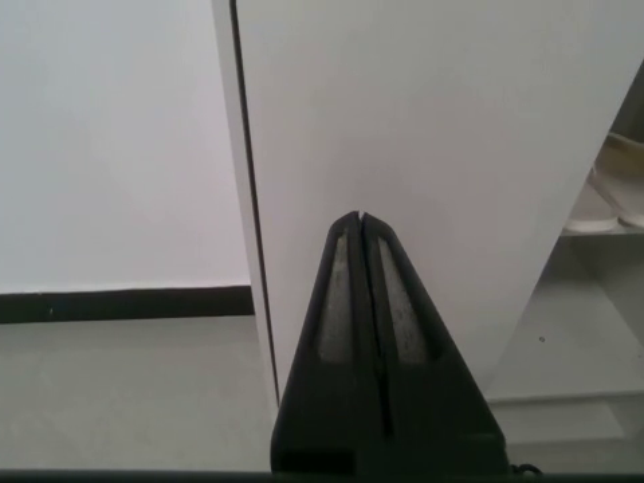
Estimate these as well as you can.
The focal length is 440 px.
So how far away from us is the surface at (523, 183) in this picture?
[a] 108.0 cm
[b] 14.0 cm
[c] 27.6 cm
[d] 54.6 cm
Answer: c
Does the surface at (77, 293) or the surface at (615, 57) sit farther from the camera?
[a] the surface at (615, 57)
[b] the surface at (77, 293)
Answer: b
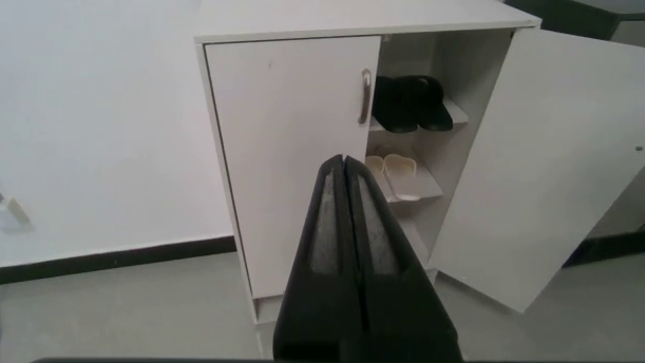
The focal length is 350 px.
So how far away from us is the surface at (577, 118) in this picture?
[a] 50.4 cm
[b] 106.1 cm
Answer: a
